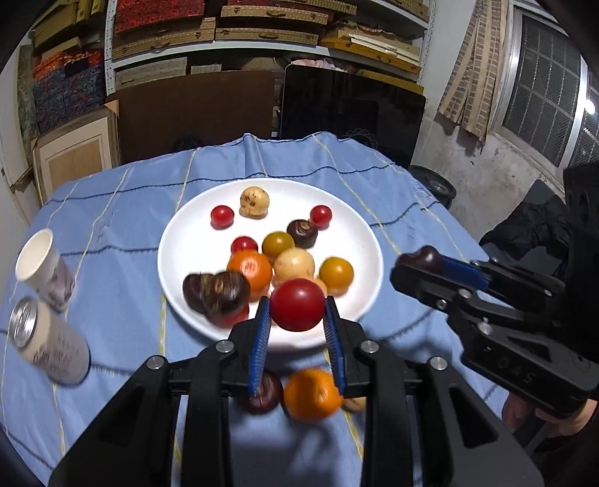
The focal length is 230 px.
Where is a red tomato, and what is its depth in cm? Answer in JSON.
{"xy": [298, 301], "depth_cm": 10.5}
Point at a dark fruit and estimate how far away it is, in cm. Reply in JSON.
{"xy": [302, 230], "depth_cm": 27.7}
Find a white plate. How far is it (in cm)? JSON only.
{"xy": [190, 247], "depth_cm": 25.7}
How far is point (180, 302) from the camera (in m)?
0.186
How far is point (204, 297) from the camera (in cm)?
17.5
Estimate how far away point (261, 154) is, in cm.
45.5
